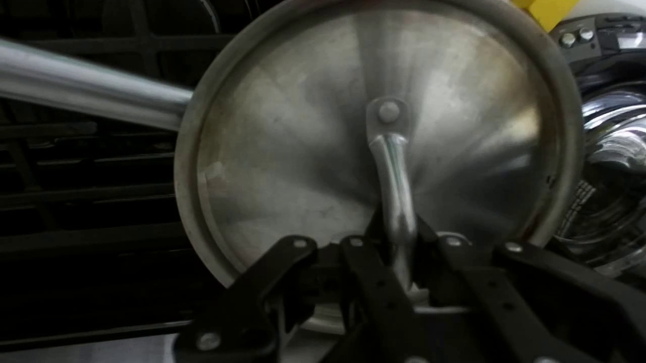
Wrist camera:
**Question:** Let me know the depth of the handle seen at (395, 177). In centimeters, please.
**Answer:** 14.5

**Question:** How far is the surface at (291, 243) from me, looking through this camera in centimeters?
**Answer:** 12.2

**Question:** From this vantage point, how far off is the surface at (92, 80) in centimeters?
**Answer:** 14.6

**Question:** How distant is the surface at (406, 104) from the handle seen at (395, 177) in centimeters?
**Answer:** 3.2

